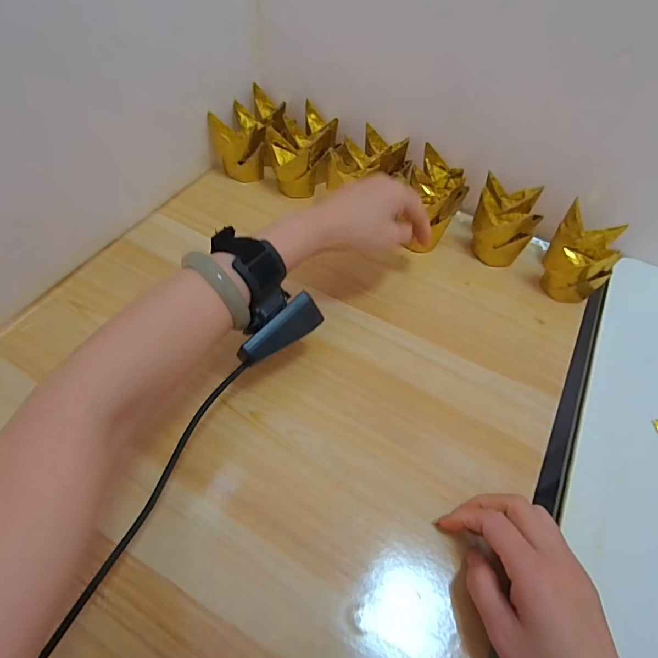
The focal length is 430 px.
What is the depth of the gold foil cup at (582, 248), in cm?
43.4
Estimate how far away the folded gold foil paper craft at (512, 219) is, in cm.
45.8
